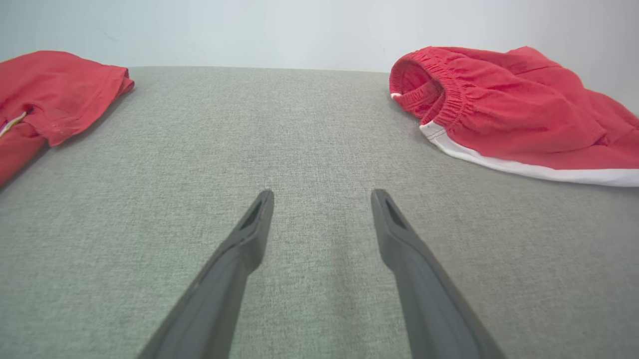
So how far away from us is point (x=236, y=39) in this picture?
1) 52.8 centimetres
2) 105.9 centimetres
1
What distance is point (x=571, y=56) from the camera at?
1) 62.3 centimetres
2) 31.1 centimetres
1
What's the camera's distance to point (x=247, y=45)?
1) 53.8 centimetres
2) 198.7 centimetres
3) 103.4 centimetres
1
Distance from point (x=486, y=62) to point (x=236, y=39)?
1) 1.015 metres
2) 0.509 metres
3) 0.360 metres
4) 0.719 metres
2
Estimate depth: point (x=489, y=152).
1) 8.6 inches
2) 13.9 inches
1
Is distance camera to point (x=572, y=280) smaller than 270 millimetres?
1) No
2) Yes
2
